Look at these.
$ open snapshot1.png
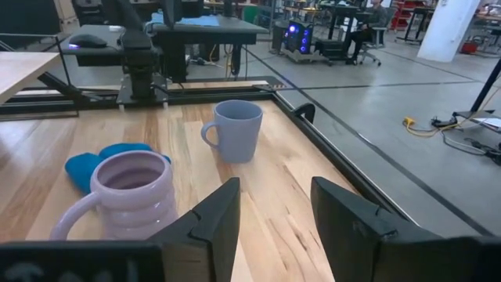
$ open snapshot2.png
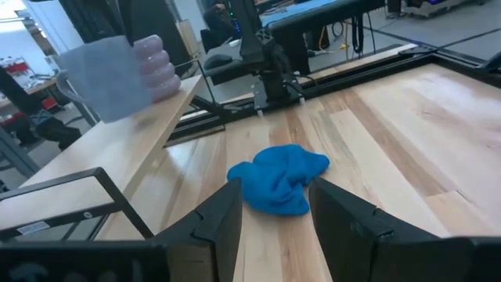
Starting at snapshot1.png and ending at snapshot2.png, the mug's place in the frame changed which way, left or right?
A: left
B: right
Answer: A: left
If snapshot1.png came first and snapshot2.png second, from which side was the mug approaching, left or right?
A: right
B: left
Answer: A: right
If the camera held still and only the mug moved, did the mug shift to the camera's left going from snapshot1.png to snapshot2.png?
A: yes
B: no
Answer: A: yes
